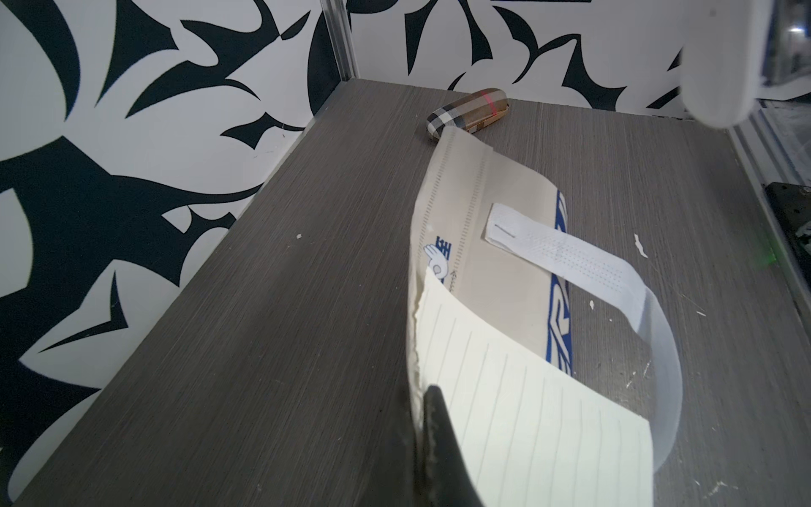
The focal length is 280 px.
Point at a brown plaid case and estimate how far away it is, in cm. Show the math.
Pixel: (477, 110)
Endpoints: (460, 99), (475, 131)
Apparent span = √((475 − 460)² + (131 − 99)²) = 35 px
Real span ≈ 5.9 cm
Depth = focal length × real span ÷ apparent span = 280 × 5.9 ÷ 35 = 47.2 cm
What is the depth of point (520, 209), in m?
0.192
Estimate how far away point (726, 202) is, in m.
0.398
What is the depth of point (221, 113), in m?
0.400
